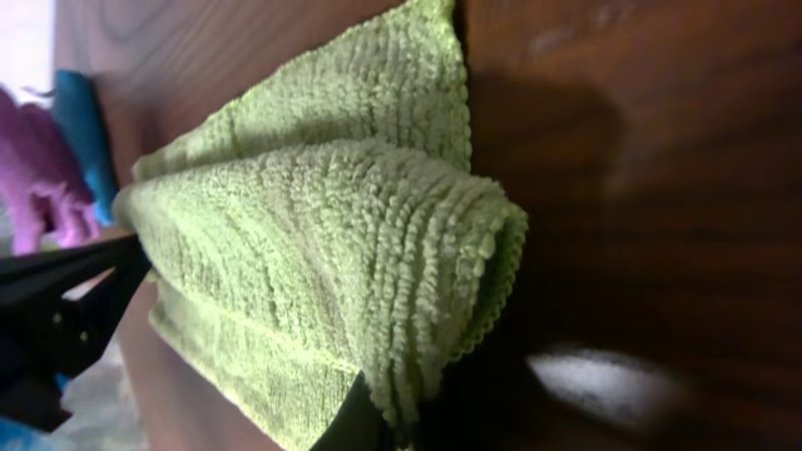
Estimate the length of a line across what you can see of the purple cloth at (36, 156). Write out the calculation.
Actual size ≈ 13.9 cm
Opposite edges: (24, 105), (56, 241)
Size in pixels = √((56 − 24)² + (241 − 105)²) = 140 px
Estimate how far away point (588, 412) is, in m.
0.070
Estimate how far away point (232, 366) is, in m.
0.183
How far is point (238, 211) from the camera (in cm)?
12.4
